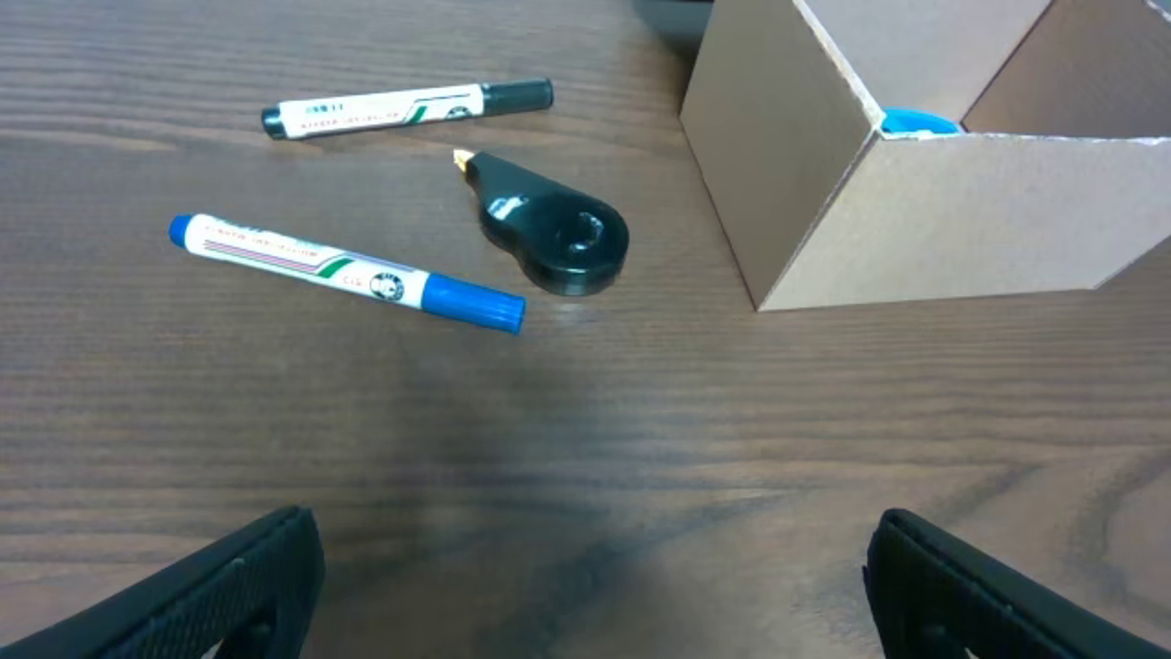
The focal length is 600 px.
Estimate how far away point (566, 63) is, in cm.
34.6
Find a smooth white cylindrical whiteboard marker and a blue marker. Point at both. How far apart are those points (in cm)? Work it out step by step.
Smooth white cylindrical whiteboard marker: at (299, 119), depth ≈ 26.8 cm
Blue marker: at (246, 246), depth ≈ 22.5 cm
Offset in the image plane ≈ 6.4 cm
Depth offset = 26.8 − 22.5 = 4.3 cm
Distance = √(offset in the image plane² + depth offset²) = √(6.4² + 4.3²) = 7.7 cm
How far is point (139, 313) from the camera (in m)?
0.22
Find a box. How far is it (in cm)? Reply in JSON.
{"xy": [871, 216], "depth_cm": 20.9}
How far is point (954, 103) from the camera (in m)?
0.36
